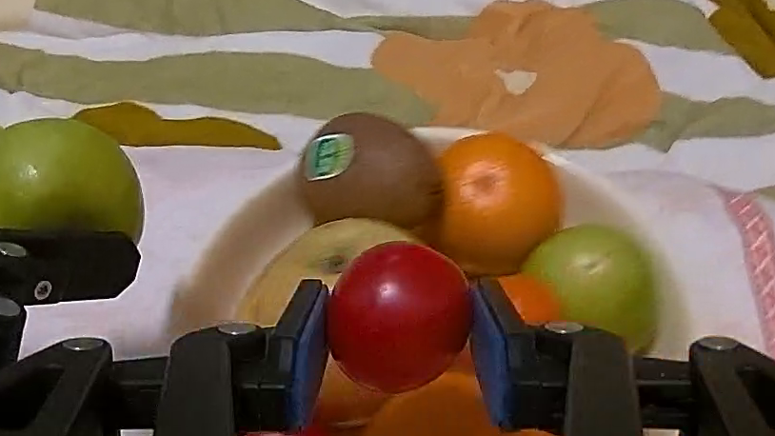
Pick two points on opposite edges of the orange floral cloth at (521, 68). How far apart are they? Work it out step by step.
Actual size ≈ 28.6 cm
Edge pixels: (380, 43), (661, 94)
Size in the image = √((661 - 380)² + (94 - 43)²) = 286 px
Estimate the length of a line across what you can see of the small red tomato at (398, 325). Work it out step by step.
Actual size ≈ 3.0 cm
Edge pixels: (398, 243), (398, 392)
Size in the image = 392 - 243 = 149 px
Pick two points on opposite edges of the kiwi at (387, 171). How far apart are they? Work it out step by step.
Actual size ≈ 5.6 cm
Edge pixels: (299, 165), (439, 176)
Size in the image = √((439 - 299)² + (176 - 165)²) = 140 px
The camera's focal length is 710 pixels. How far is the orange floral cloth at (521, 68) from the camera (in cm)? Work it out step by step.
Distance = focal length × actual size / size in the image = 710 × 28.6 / 286 = 71.0 cm
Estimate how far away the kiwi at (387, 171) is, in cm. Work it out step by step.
Distance = focal length × actual size / size in the image = 710 × 5.6 / 140 = 28.4 cm
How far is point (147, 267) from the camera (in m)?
0.307
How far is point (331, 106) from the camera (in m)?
0.653
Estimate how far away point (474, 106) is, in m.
0.659
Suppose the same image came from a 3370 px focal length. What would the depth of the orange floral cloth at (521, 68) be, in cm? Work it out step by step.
Distance = focal length × actual size / size in the image = 3370 × 28.6 / 286 = 337.0 cm
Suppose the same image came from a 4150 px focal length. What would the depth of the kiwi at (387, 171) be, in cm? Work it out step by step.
Distance = focal length × actual size / size in the image = 4150 × 5.6 / 140 = 166.0 cm
